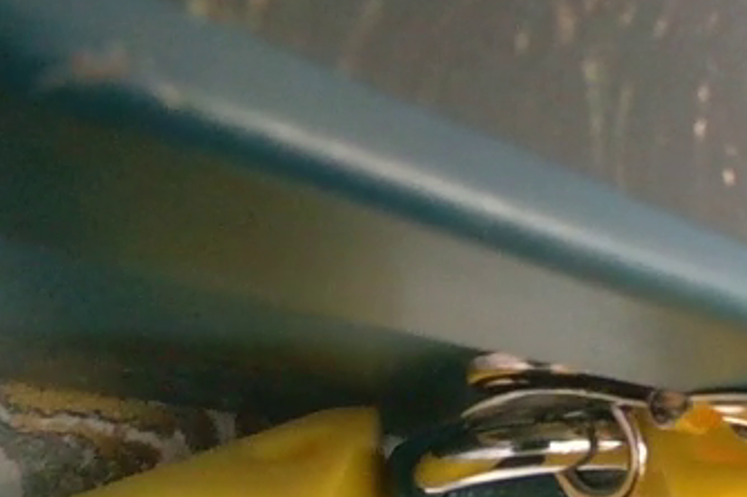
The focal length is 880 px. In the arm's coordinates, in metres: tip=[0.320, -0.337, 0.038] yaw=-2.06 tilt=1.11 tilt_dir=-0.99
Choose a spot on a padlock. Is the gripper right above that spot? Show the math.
Padlock: at (546, 437)
Going straight down, the gripper lands at: (501, 454)
Gap right in the image ≈ -0.008 m (measured in the arm's xy plane; from this camera angle, the point appears right of the landing spot)
Gap up in the image ≈ 0.000 m
Image right, in the arm's axes = (cos(yaw), sin(yaw)) = (cos(-2.06), sin(-2.06)) = (-0.470, -0.883)
Image up, in the arm's axes = (-sin(yaw), cos(yaw)) = (0.883, -0.470)
Move = gap right × image right + gap up × image up = -0.008 × (-0.470, -0.883) + 0.000 × (0.883, -0.470) = (0.004, 0.007) m
Goal = tip + move = (0.320, -0.337) + (0.004, 0.007) = (0.324, -0.330) m
Distance to move = √(0.004² + 0.007²) = 0.008 m
Lined up (within 0.02 m)? 0.008 < 0.02, so yes
